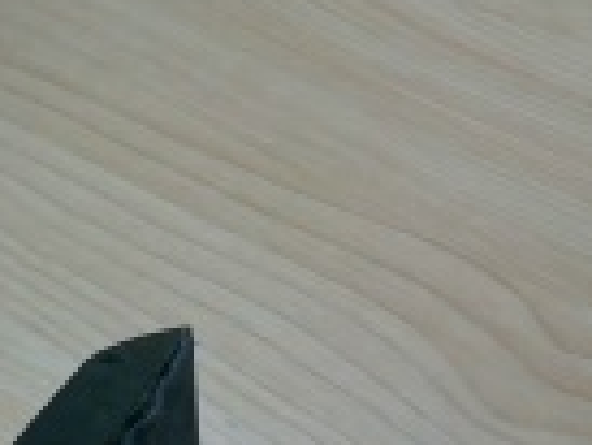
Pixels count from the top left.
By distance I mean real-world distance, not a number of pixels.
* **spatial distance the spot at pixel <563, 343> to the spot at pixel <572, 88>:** 9.8 cm
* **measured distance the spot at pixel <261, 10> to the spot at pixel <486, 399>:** 17.9 cm
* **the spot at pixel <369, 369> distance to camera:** 22.4 cm
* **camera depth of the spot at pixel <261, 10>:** 34.0 cm
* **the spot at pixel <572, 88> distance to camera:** 28.6 cm
